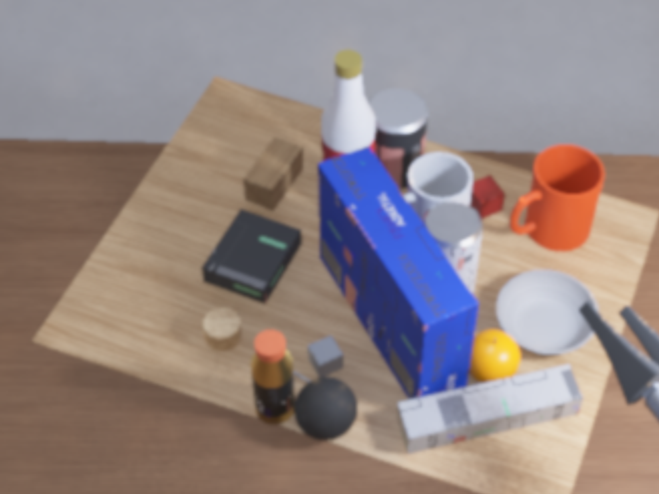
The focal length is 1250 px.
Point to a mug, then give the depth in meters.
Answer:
[557, 211], 1.425 meters

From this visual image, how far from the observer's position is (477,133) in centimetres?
273.9

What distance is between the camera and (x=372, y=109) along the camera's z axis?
147.5 centimetres

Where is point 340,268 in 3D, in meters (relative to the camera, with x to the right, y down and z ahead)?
(0.014, 0.024, 1.412)

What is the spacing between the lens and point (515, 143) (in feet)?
8.922

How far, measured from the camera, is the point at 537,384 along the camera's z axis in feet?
4.344

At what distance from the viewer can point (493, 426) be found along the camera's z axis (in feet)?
4.306

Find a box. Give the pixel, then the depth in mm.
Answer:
[394, 276], 1251 mm

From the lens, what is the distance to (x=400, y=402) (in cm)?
131.3

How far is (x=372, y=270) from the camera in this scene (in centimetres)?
130.4

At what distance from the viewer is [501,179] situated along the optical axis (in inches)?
61.12

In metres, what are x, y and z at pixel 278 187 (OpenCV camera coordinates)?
(-0.059, -0.071, 1.506)
